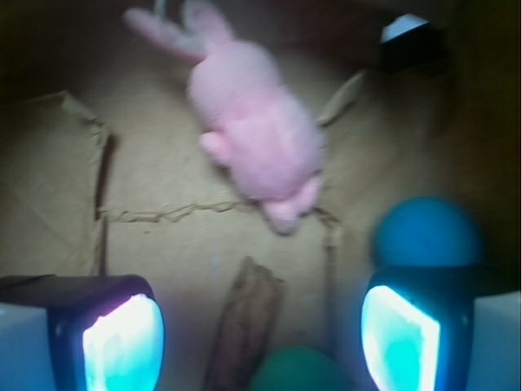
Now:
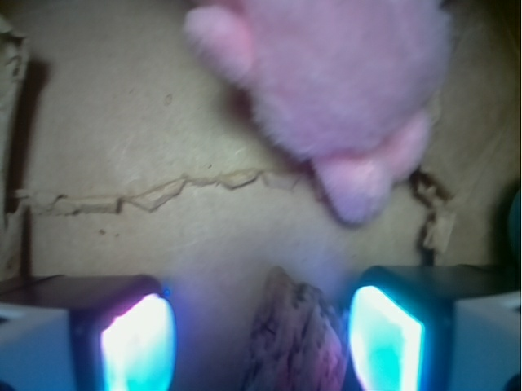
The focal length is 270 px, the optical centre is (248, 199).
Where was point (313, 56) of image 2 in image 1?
[253, 160]
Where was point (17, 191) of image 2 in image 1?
[100, 208]
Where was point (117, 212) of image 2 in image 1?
[156, 221]
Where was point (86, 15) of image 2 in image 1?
[139, 107]
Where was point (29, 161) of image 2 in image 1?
[107, 191]
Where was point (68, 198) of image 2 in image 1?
[130, 212]
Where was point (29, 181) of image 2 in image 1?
[107, 202]
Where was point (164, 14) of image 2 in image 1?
[185, 110]
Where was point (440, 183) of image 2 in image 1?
[330, 213]
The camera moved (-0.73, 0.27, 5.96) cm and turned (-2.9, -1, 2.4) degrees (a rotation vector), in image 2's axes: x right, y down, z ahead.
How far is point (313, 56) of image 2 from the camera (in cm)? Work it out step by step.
In image 1: (253, 160)
Lens distortion: small
Without the rotation = (253, 160) rotated by (2.9, 1, -2.4) degrees = (256, 146)
Parallax in y = 146 - 56 = 90 px
Pixels from centre = 146 - 199 = -53 px
Depth = (focal length × move down - pixels from centre × move ahead) / parallax = (270 × 0.27 - (-53) × 5.96) / 90 = (72.9 - (-315.88)) / 90 = 388.78 / 90 = 4.3 cm
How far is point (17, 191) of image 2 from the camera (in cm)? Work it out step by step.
In image 1: (100, 208)
Lens distortion: too large to triangulate
Estimated depth ≈ 6.4 cm
